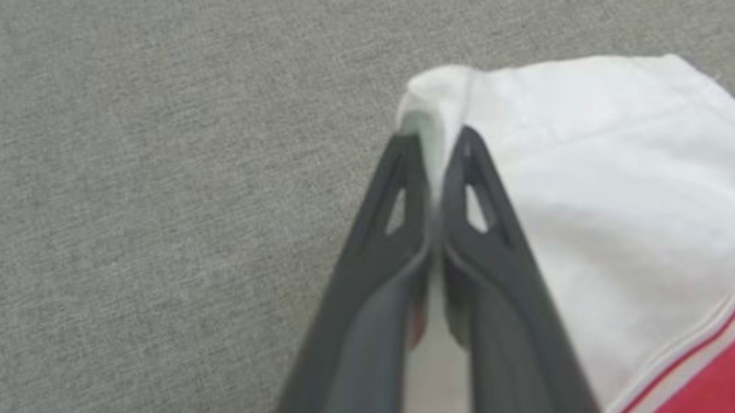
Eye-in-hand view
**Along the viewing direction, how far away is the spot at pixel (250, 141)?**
Roughly 23.3 cm.

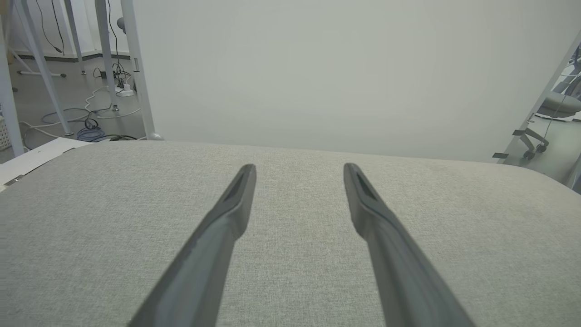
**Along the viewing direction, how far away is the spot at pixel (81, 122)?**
Roughly 116.5 cm.

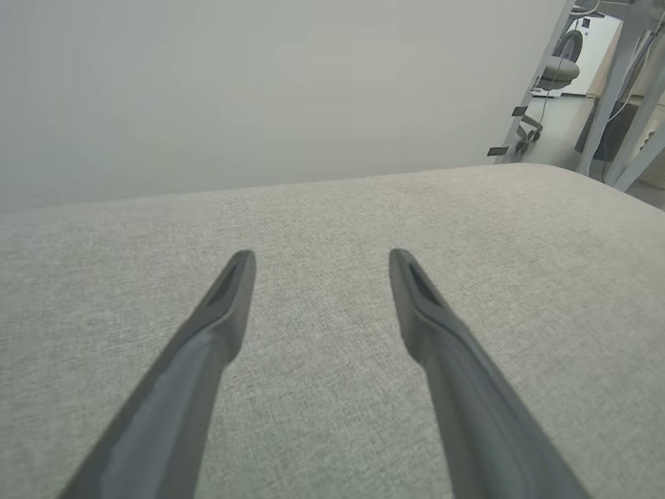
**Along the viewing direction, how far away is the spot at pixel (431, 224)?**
Roughly 30.2 cm.

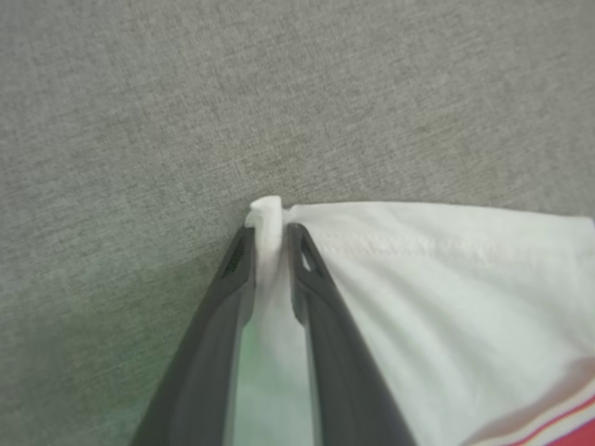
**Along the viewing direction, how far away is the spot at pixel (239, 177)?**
Roughly 7.6 cm.

